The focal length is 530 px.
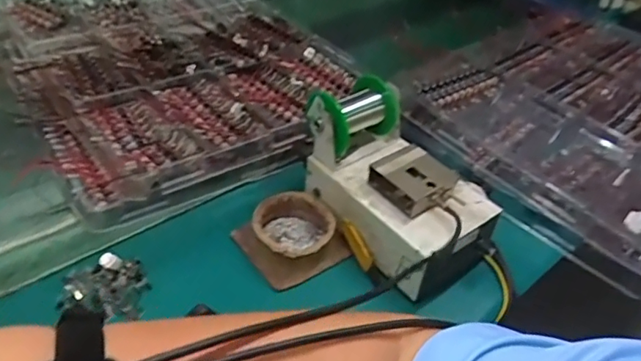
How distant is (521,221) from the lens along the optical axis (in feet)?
1.97

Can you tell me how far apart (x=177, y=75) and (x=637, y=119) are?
0.65m

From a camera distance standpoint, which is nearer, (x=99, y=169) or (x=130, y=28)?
(x=99, y=169)

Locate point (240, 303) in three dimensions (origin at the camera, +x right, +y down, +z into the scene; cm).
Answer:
(-7.8, 12.0, 52.2)

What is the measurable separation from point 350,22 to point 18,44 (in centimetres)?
92.8

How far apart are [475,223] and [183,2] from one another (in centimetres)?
66.8

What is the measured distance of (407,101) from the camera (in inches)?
26.94

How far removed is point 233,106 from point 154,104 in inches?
3.90

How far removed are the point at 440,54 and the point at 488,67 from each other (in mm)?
99

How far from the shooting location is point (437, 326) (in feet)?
1.04

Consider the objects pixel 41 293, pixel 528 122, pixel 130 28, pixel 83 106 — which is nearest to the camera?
pixel 41 293

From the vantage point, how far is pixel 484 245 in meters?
0.54

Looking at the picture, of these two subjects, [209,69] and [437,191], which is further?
[209,69]

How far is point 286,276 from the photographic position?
533 millimetres

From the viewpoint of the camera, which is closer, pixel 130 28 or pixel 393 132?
pixel 393 132

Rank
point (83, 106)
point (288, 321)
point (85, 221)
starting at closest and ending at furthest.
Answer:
point (288, 321), point (85, 221), point (83, 106)

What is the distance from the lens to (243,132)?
2.114 feet

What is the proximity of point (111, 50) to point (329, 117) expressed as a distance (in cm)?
39.7

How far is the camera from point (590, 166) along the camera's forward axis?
0.66 metres

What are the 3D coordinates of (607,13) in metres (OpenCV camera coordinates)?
(0.522, -0.303, 0.972)

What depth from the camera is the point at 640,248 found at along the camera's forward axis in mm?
577

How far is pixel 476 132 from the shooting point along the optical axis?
0.67 metres

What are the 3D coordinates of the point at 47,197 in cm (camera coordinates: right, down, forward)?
(-31.5, 1.9, 61.6)
